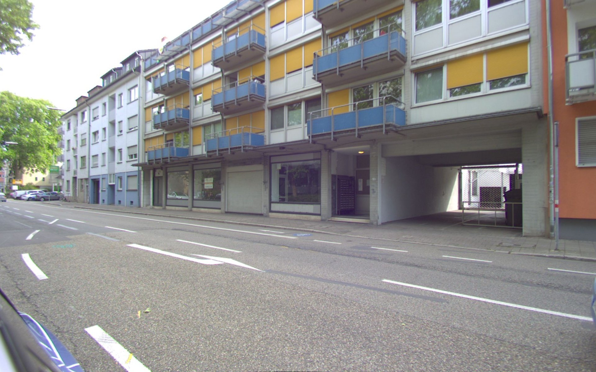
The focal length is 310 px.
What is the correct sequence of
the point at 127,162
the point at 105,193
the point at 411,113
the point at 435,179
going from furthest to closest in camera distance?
the point at 105,193, the point at 127,162, the point at 435,179, the point at 411,113

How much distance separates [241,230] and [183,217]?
8.07 metres

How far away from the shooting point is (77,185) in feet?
136

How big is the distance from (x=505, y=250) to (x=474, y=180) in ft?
65.2

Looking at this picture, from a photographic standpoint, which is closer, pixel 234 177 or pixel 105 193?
pixel 234 177

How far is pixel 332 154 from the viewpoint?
14.9 m

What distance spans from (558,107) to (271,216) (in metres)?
12.6

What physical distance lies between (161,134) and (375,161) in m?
19.2

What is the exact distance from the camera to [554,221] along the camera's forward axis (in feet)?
29.0

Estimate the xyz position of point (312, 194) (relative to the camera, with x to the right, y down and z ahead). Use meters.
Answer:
(1.69, 0.84, 27.30)

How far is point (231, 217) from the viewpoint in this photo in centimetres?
1820

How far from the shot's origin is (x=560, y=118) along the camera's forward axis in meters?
8.99

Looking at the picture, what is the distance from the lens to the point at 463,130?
1082cm

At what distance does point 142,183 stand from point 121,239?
65.4ft

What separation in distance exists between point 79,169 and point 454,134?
45.6 metres

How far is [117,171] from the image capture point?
31873mm

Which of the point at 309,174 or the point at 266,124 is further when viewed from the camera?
the point at 309,174

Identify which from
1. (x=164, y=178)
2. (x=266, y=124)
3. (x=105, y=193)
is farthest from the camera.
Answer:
(x=105, y=193)

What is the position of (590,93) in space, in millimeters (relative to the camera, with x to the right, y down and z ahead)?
(7689, -2295, 8020)

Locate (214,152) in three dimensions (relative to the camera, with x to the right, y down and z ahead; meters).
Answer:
(-4.69, -1.85, 18.30)

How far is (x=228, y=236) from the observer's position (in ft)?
35.4

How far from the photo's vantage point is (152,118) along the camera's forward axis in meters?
24.5

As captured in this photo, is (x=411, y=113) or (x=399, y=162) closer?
(x=411, y=113)
